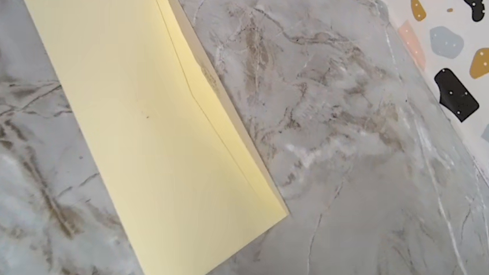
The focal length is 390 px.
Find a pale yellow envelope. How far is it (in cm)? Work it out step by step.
Position in the image: (195, 194)
Edges: (90, 150), (224, 91)
Apparent size = sqrt((224 - 90)**2 + (150 - 91)**2) = 146 px
True size ~ 10.6 cm
Depth = focal length * true size / apparent size = 390 * 10.6 / 146 = 28.3 cm
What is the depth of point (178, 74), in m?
0.304
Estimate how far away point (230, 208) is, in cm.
27.8
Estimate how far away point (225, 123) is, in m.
0.303
